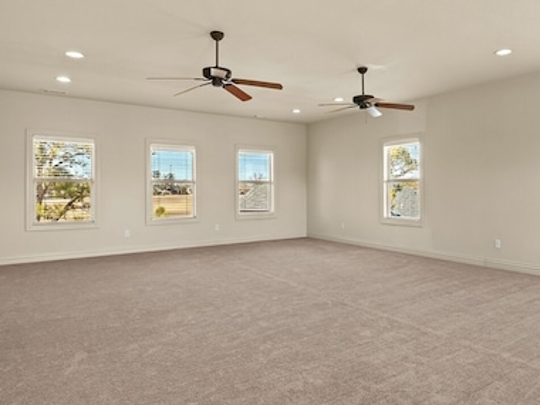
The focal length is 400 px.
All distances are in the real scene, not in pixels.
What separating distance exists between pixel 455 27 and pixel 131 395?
402 centimetres

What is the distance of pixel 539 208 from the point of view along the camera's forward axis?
4972 mm

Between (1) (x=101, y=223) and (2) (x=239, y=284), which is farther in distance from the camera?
(1) (x=101, y=223)

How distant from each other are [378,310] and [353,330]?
24.4 inches

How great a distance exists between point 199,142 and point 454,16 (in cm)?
576

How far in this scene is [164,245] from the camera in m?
8.07

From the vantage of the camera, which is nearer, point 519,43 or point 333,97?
point 519,43

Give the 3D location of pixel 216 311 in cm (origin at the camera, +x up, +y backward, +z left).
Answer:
(-104, -391, 48)

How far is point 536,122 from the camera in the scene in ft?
16.3

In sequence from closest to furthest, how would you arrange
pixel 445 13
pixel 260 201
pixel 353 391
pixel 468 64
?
pixel 353 391 < pixel 445 13 < pixel 468 64 < pixel 260 201

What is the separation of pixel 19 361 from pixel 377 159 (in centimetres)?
630

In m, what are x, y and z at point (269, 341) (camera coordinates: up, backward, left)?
(-1.06, -3.09, -0.01)

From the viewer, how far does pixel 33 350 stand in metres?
3.16

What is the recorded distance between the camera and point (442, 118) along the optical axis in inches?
249

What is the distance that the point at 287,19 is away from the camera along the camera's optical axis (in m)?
3.71

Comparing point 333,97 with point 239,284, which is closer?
point 239,284

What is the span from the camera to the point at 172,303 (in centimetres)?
426

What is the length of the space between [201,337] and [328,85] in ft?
13.8

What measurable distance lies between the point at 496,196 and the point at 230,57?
13.6ft

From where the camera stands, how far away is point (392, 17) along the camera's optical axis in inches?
140

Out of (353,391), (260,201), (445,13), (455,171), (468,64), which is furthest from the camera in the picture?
(260,201)

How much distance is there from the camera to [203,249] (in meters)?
7.99

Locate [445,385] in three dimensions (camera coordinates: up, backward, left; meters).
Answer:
(-1.08, -2.24, -1.04)
